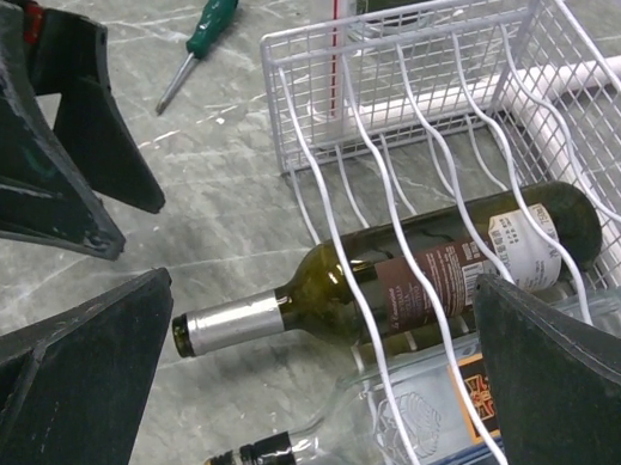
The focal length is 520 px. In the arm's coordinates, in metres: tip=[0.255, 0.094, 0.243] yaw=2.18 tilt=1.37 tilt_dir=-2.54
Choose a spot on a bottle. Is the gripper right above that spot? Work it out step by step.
Bottle: at (310, 305)
Spot straight below the gripper: (320, 408)
Offset right in the picture: about -0.007 m
Offset up in the picture: about 0.056 m
Picture right, in the arm's axes = (cos(yaw), sin(yaw)) = (cos(2.18), sin(2.18)) = (-0.572, 0.820)
Picture up, in the arm's axes = (-sin(yaw), cos(yaw)) = (-0.820, -0.572)
Move = offset right * picture right + offset up * picture up = -0.007 * (-0.572, 0.820) + 0.056 * (-0.820, -0.572) = (-0.042, -0.038) m
Goal = tip + move = (0.255, 0.094) + (-0.042, -0.038) = (0.213, 0.056) m
Distance to move = sqrt((-0.042)^2 + (-0.038)^2) = 0.057 m
Lined up (within 0.02 m)? 0.057 >= 0.02, so no
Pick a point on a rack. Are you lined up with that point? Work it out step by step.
Rack: at (391, 117)
Spot straight below the gripper: (320, 408)
Offset right in the picture: about 0.057 m
Offset up in the picture: about 0.233 m
Picture right, in the arm's axes = (cos(yaw), sin(yaw)) = (cos(2.18), sin(2.18)) = (-0.572, 0.820)
Picture up, in the arm's axes = (-sin(yaw), cos(yaw)) = (-0.820, -0.572)
Move = offset right * picture right + offset up * picture up = 0.057 * (-0.572, 0.820) + 0.233 * (-0.820, -0.572) = (-0.224, -0.087) m
Goal = tip + move = (0.255, 0.094) + (-0.224, -0.087) = (0.031, 0.007) m
Distance to move = sqrt((-0.224)^2 + (-0.087)^2) = 0.240 m
Lined up (within 0.02 m)? 0.240 >= 0.02, so no
